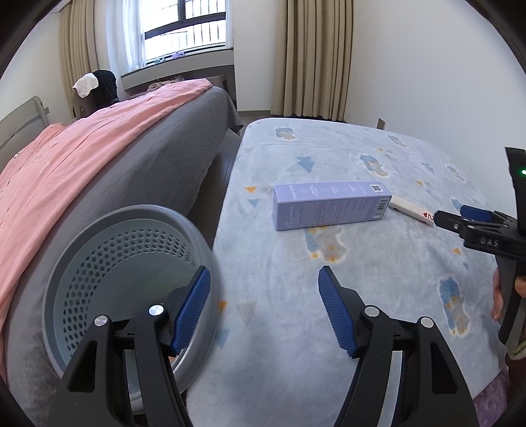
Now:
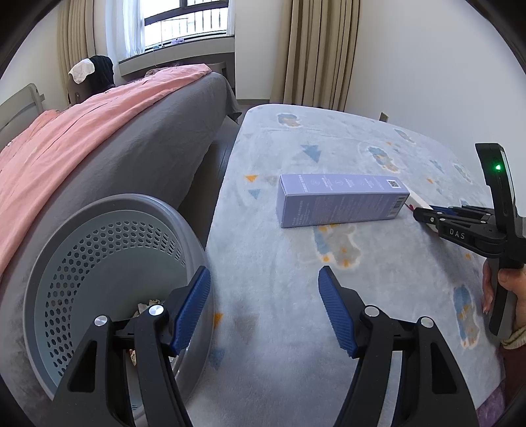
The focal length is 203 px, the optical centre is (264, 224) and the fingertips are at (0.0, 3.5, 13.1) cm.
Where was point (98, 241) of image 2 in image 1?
[114, 247]
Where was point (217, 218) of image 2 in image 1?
[222, 224]
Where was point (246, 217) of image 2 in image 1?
[246, 222]
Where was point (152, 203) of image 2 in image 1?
[164, 211]
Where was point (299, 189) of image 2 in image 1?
[289, 196]
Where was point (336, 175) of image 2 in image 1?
[324, 184]
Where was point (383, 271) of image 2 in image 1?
[368, 265]
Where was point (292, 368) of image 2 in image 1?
[284, 346]
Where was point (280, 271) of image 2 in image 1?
[275, 266]
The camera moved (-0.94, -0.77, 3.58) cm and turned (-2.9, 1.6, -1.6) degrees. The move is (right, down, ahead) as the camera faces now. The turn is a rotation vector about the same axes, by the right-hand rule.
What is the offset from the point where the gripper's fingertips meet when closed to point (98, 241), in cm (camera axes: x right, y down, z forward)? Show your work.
In image 1: (114, 247)
Lens distortion: too large to triangulate
Depth ≈ 22.2 cm
Right of the camera ≈ -24.3 cm
Down from the camera ≈ 2.5 cm
From the fingertips = (right, down, depth) − fingertips = (-24.3, 2.5, 22.2) − (0.0, 3.5, 13.1) = (-24.3, -1.0, 9.1) cm
Between the fingers? no
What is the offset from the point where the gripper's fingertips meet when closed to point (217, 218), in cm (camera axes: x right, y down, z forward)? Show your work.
In image 1: (222, 224)
Lens distortion: small
Without the rotation = (222, 224) rotated by (2.9, -1.6, 1.6) degrees = (216, 212)
Shift in y = 212 − 218 = -6 px, too small to triangulate
Depth ≈ 20.8 cm
Right of the camera = (x − centre x) × depth ÷ focal length = (217 − 264) × 20.8 ÷ 203 = -4.8 cm
Down from the camera = (y − centre y) × depth ÷ focal length = (218 − 224) × 20.8 ÷ 203 = -0.6 cm
From the fingertips = (right, down, depth) − fingertips = (-4.8, -0.6, 20.8) − (0.0, 3.5, 13.1) = (-4.8, -4.1, 7.7) cm
Between the fingers? no
